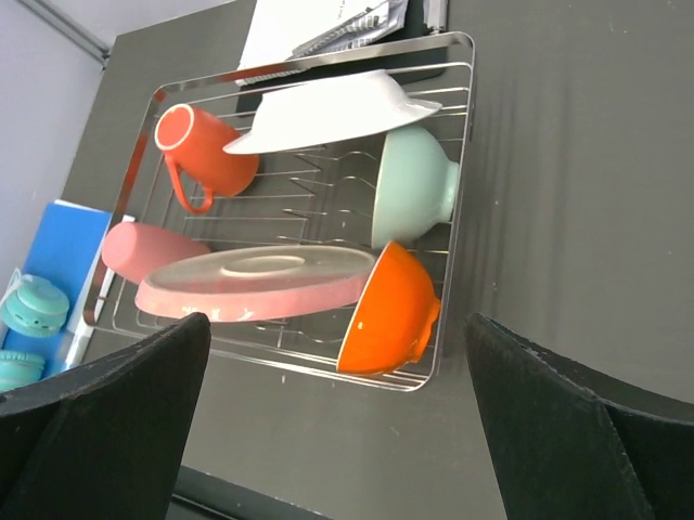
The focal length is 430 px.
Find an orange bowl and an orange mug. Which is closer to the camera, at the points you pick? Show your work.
Orange bowl: pixel (398, 306), depth ≈ 30.5 cm
Orange mug: pixel (191, 138), depth ≈ 45.7 cm
Depths: 30.5 < 45.7
Closer: orange bowl
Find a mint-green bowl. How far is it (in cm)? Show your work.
Position in the image: (418, 178)
Opposite edges: (408, 244), (426, 132)
Size in the image = √((426 − 408)² + (244 − 132)²) = 113 px
Real size ≈ 9.3 cm
Distance = focal length × real size ÷ size in the image = 430 × 9.3 ÷ 113 = 35.4 cm
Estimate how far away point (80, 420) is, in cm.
7.7
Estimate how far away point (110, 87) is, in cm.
79.9
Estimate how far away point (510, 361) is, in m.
0.109
